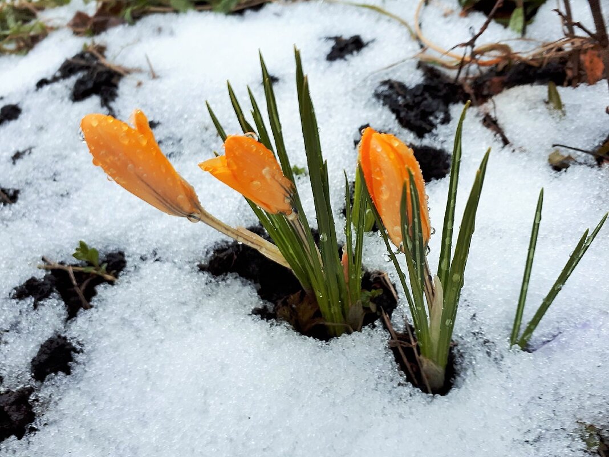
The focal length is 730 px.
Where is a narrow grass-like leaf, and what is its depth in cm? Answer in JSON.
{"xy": [458, 263], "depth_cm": 21.9}
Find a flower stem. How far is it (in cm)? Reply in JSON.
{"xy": [244, 237], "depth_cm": 25.1}
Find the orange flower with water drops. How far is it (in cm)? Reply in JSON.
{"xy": [139, 163], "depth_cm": 21.6}
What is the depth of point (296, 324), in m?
0.287
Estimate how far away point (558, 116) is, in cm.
33.2
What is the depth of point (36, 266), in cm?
31.6
